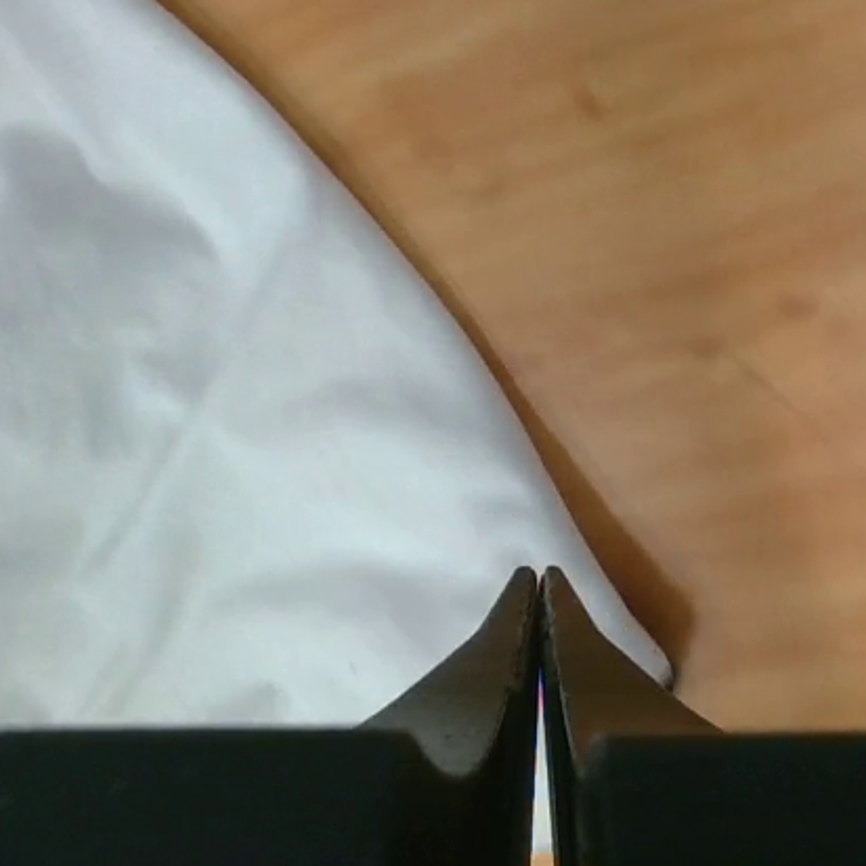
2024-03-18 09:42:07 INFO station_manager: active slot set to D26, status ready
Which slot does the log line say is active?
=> D26
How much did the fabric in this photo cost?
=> I can't tell what the fabric cost from a photo.
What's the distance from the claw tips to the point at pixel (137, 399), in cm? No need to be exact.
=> 23
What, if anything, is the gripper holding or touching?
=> Possibly the white cloth; contact is unclear
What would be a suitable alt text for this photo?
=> A dark two-fingered gripper is positioned over the edge of a white cloth on a wooden surface.
